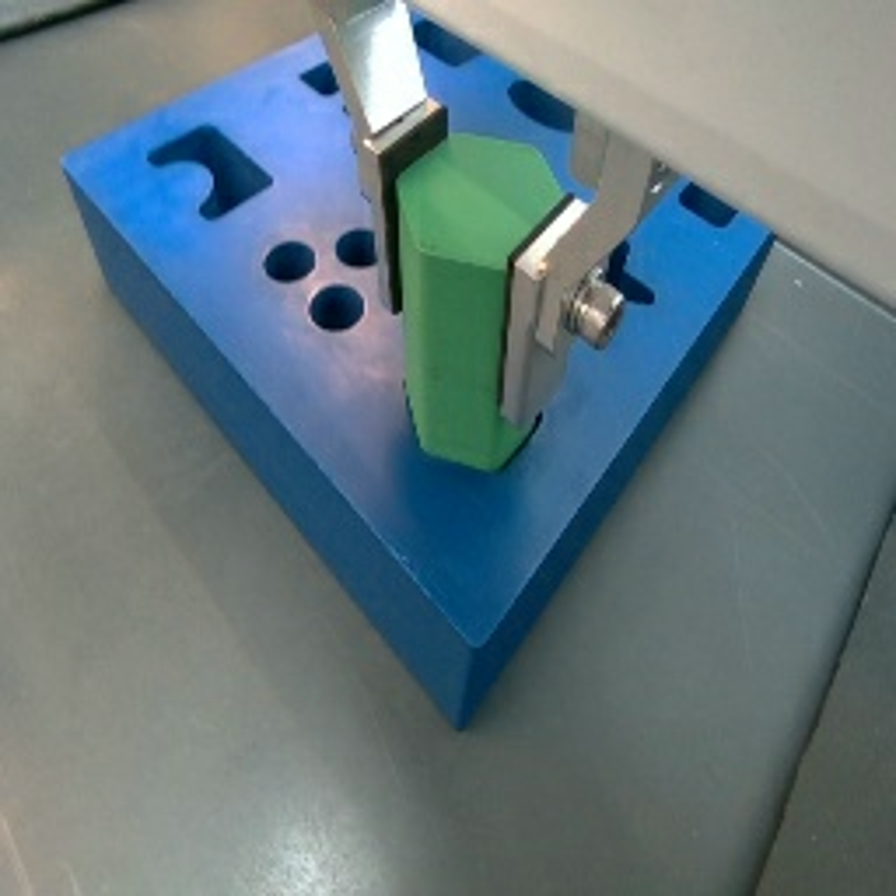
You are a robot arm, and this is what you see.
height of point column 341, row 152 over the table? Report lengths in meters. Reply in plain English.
Its height is 0.049 m.
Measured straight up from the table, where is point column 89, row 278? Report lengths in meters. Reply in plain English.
Its height is 0.000 m.
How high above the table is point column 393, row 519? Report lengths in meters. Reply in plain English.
Its height is 0.048 m.
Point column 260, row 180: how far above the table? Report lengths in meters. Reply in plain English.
It's 0.043 m up.
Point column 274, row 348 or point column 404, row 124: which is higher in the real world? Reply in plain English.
It's point column 404, row 124.
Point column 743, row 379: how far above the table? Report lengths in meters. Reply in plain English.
It's 0.000 m up.
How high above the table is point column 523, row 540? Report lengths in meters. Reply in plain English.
It's 0.047 m up.
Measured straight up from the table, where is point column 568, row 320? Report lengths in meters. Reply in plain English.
It's 0.101 m up.
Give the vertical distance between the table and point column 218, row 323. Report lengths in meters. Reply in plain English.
Its height is 0.049 m.
